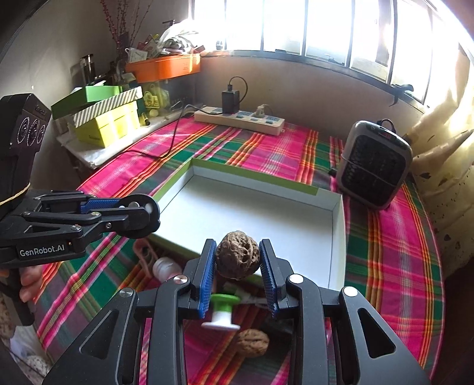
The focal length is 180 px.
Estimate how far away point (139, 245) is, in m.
0.190
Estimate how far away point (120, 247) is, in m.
0.203
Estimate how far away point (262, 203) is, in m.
0.261
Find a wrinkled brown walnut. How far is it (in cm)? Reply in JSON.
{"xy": [237, 253], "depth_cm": 10.0}
